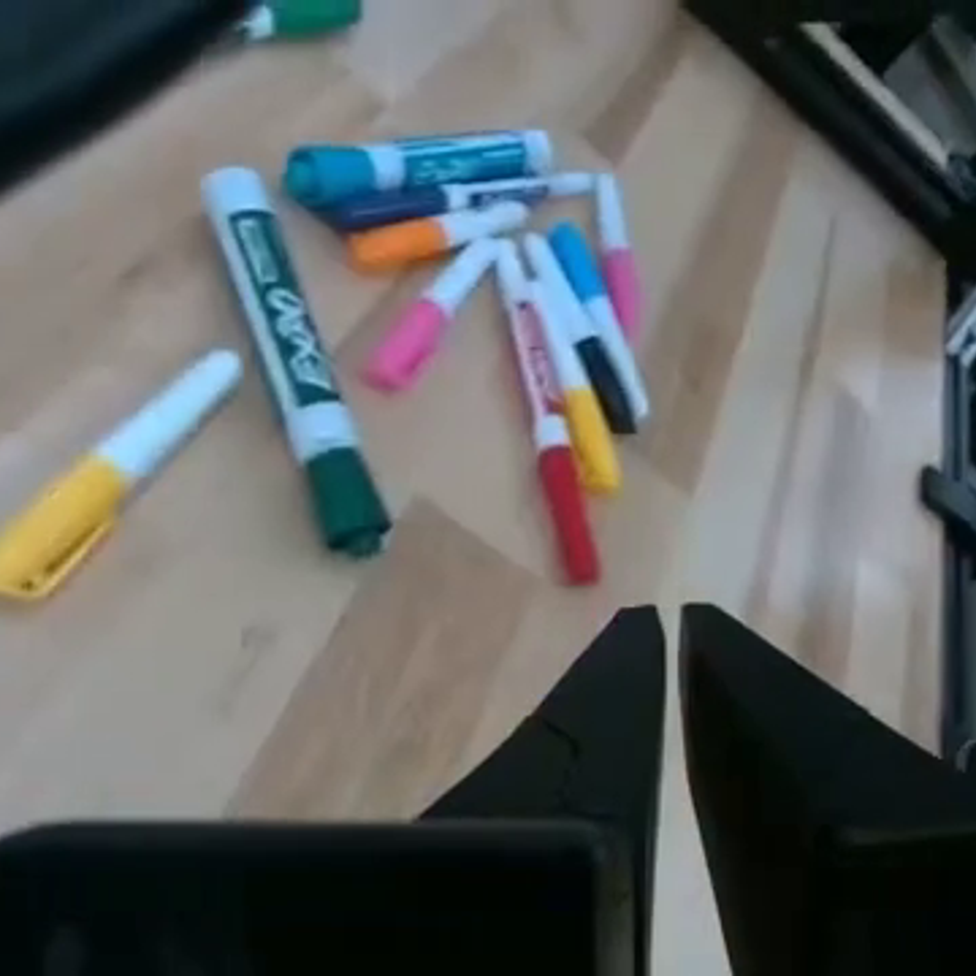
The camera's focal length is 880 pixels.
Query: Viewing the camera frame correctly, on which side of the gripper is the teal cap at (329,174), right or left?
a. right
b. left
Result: b
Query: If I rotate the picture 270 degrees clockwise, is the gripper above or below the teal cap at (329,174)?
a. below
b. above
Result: b
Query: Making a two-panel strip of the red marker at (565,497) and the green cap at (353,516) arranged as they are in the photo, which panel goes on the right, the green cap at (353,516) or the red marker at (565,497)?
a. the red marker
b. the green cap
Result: a
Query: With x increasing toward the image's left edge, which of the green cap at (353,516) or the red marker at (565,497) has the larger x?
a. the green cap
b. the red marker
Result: a
